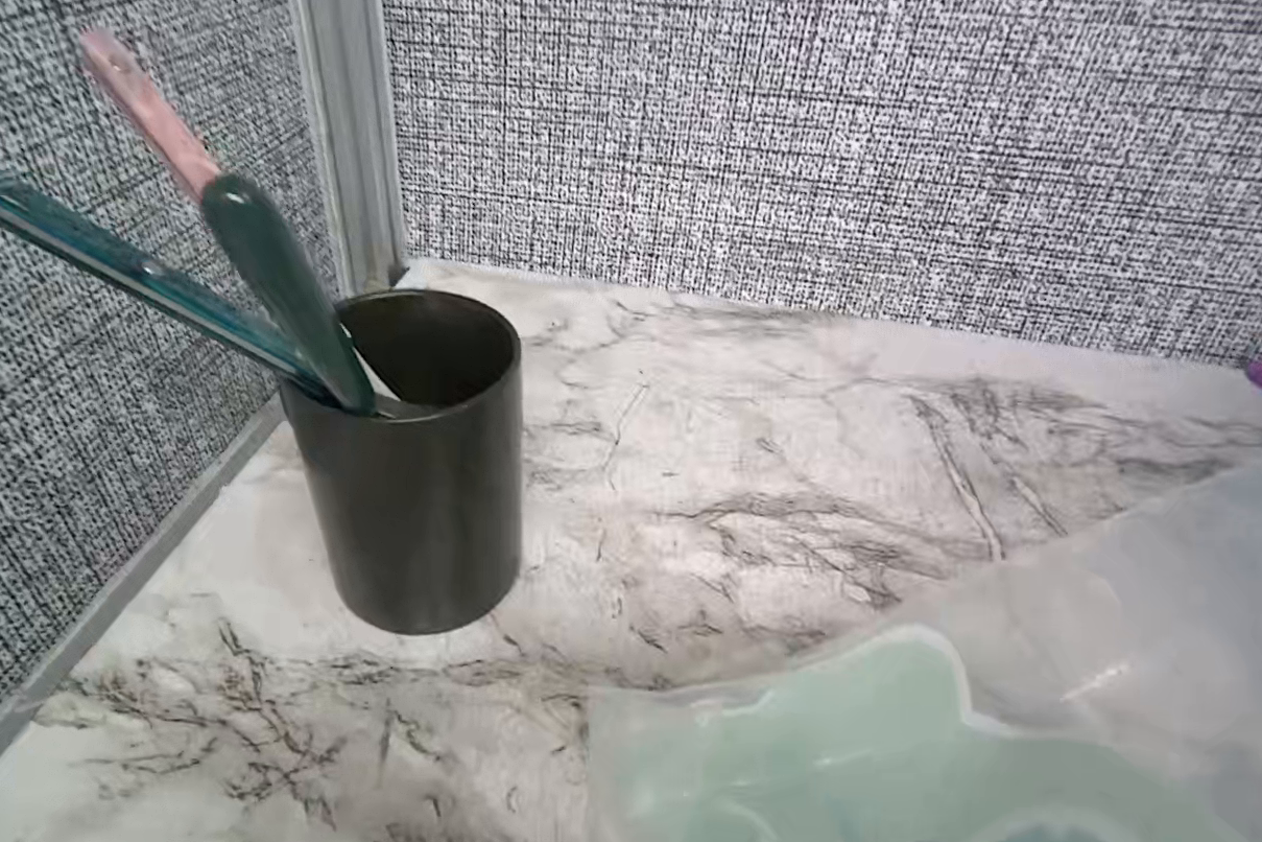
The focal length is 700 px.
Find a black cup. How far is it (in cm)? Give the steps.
Location: (412, 482)
Endpoints: (305, 463), (520, 460)
Size in the image = sqrt((520 - 305)**2 + (463 - 460)**2) = 215 px
Physical size ~ 7.2 cm
Distance = focal length * physical size / size in the image = 700 * 7.2 / 215 = 23.4 cm
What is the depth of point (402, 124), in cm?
49.5
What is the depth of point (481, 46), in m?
0.457
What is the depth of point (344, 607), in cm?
27.9
